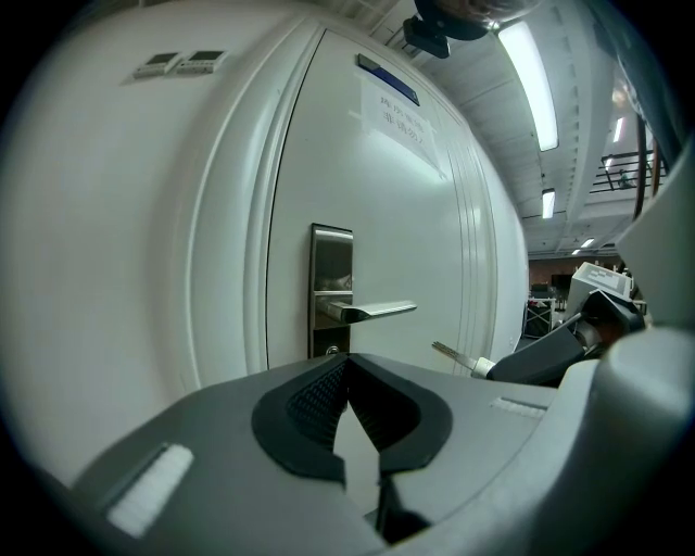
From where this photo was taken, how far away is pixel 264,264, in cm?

About 19.9 centimetres.

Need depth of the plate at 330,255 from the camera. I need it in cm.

23.9 centimetres, roughly.

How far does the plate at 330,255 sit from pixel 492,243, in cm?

It comes to 88.2 centimetres.

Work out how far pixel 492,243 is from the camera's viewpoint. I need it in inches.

Around 26.3 inches.

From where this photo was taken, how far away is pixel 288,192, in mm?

Around 215 millimetres.

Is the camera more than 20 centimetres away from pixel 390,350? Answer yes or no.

Yes.

